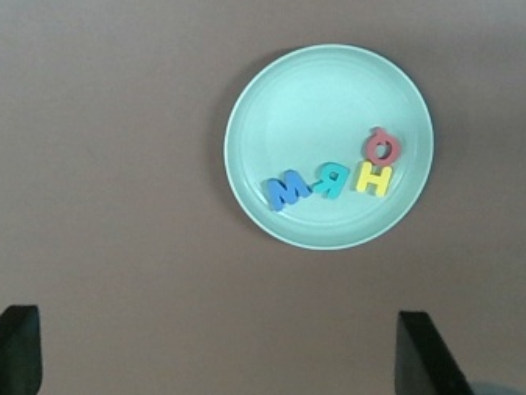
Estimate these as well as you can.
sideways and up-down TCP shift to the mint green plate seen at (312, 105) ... Right by 6.3 centimetres and up by 3.2 centimetres.
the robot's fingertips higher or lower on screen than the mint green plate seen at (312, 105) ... Lower.
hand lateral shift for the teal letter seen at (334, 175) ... Right by 8.5 centimetres.
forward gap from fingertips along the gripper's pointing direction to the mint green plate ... 42.8 centimetres.
